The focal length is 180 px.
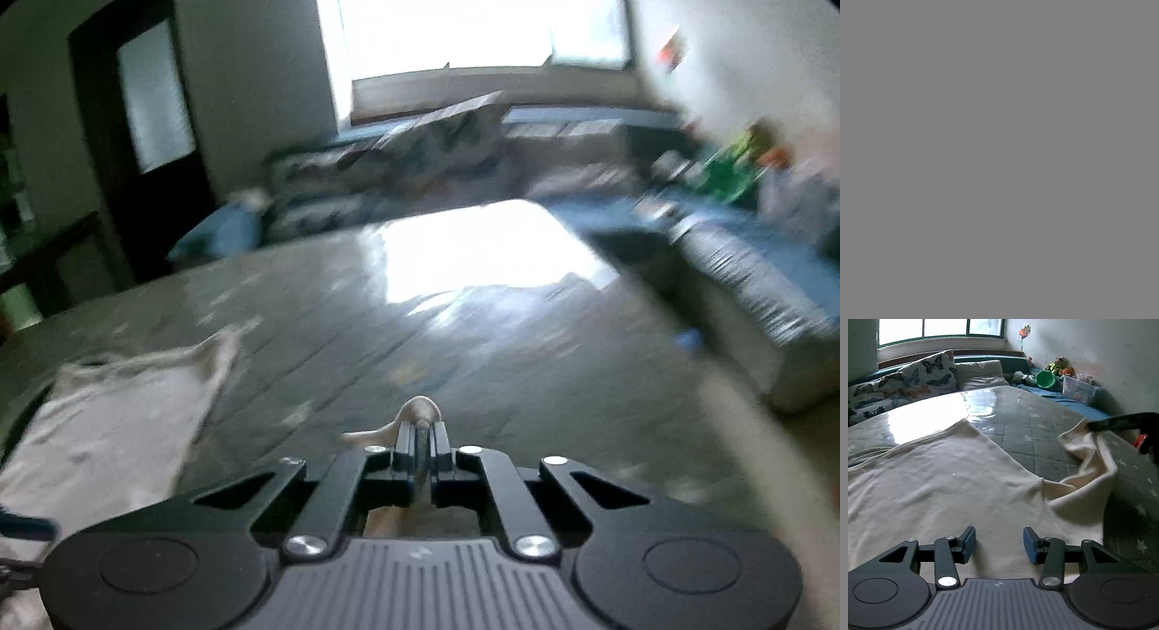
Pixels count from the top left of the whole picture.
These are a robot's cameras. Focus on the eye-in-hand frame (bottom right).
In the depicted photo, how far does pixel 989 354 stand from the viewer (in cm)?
200.9

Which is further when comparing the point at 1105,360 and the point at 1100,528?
the point at 1105,360

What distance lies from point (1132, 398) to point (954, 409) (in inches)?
71.17

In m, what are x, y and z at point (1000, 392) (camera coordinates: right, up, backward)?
(-0.010, 0.270, -0.541)

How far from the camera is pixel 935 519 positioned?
0.166m

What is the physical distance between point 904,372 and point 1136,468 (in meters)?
1.751

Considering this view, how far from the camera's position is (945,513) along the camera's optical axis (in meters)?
0.172

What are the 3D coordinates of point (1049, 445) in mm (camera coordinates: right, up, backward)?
(81, 53, -307)

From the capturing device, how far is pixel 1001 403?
0.453 m

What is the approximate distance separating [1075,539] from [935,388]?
5.667 ft

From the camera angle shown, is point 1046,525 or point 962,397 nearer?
point 1046,525

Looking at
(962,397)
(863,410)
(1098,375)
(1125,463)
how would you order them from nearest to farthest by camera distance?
(1125,463) < (962,397) < (863,410) < (1098,375)

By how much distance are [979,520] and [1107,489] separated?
0.150 m

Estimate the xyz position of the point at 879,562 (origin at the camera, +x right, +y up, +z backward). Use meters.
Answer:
(-0.057, -0.039, -0.060)

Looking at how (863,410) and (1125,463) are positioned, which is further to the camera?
(863,410)

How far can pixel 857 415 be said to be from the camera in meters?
0.992

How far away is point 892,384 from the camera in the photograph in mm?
1198

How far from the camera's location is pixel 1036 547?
9.9cm

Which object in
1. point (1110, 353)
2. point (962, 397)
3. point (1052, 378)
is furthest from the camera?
point (1052, 378)

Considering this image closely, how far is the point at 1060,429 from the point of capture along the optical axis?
0.363 meters

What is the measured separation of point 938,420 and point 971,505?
244 millimetres

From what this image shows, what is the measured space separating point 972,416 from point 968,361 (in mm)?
1764

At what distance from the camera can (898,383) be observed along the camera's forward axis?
4.047 feet
